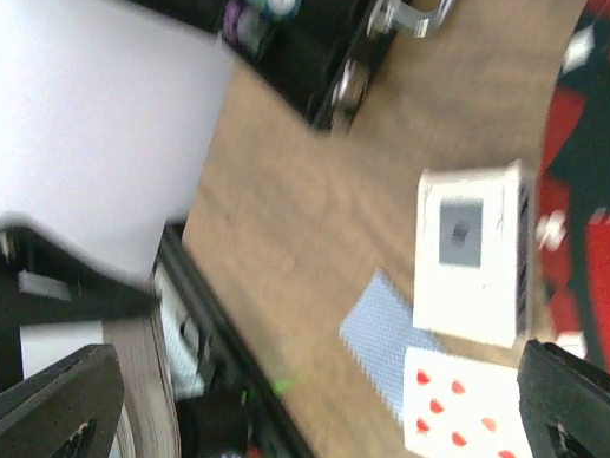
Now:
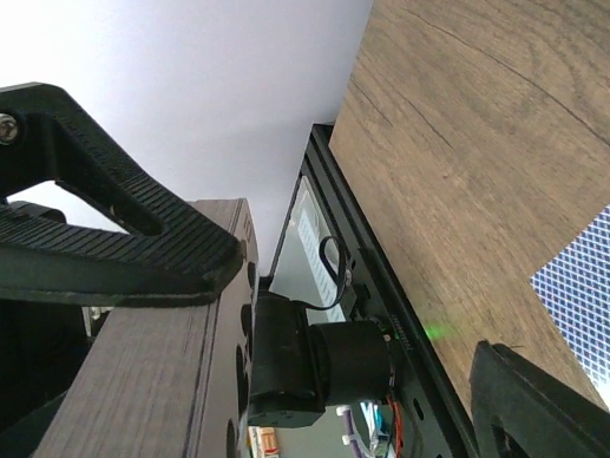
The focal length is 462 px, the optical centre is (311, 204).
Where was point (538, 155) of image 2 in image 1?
[336, 242]
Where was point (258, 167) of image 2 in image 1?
[114, 263]
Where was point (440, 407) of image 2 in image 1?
[289, 446]
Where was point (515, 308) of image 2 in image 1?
[332, 352]
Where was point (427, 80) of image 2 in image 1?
[260, 189]
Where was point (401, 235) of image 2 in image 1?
[249, 310]
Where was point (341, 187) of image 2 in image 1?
[195, 275]
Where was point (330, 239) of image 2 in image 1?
[188, 321]
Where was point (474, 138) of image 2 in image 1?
[296, 231]
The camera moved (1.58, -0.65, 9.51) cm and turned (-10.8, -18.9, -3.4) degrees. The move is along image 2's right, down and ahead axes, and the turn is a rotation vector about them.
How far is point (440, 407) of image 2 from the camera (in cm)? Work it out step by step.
Match in image 1: (289, 446)
Lens distortion: small
Corrected for the turn = (289, 446) rotated by (10.8, 18.9, 3.4) degrees = (430, 352)
Disparity in y = 352 - 407 = -55 px
Pixels from centre = 352 - 204 = 148 px
Depth = (focal length × move down - pixels from centre × move ahead) / disparity = (462 × (-0.65) - 148 × 9.51) / (-55) = (-300.3 - 1407.48) / (-55) = -1707.78 / (-55) = 31.1 cm
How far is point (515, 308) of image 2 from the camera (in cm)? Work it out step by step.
Match in image 1: (332, 352)
Lens distortion: small
Corrected for the turn = (332, 352) rotated by (10.8, 18.9, 3.4) degrees = (482, 272)
Disparity in y = 272 - 308 = -36 px
Pixels from centre = 272 - 204 = 68 px
Depth = (focal length × move down - pixels from centre × move ahead) / disparity = (462 × (-0.65) - 68 × 9.51) / (-36) = (-300.3 - 646.68) / (-36) = -946.98 / (-36) = 26.3 cm
